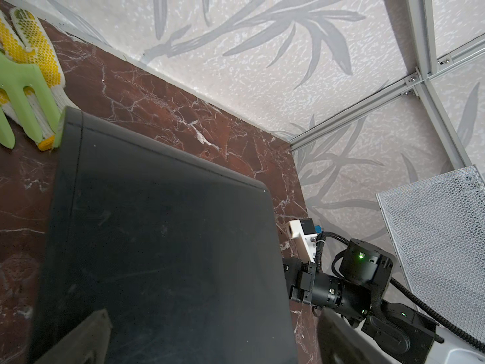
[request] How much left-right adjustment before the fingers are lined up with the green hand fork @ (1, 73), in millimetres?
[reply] Just about 235 mm left.
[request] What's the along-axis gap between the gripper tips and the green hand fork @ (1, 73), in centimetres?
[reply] It's 21.7 cm.
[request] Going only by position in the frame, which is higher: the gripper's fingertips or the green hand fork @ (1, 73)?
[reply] The green hand fork @ (1, 73) is higher in the frame.
